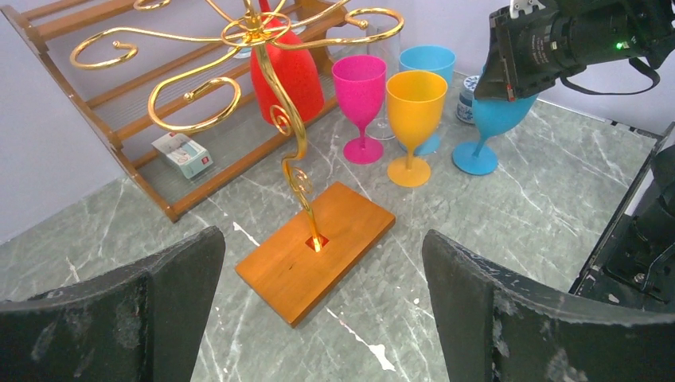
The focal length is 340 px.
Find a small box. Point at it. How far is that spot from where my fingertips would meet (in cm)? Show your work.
Where the fingertips would meet: pixel (322, 233), depth: about 14.9 cm
Small box: pixel (189, 157), depth: about 59.3 cm
Ahead = object depth - fingertip depth = 59.3 - 14.9 = 44.4 cm
Right of the fingertips: about -24.9 cm
Down from the fingertips: about -8.0 cm
Straight-line distance = sqrt(ahead^2 + right^2 + down^2) = sqrt(44.4^2 + (-24.9)^2 + (-8.0)^2) = 51.5 cm
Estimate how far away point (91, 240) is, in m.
0.556
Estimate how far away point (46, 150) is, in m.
0.554
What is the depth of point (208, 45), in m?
0.641
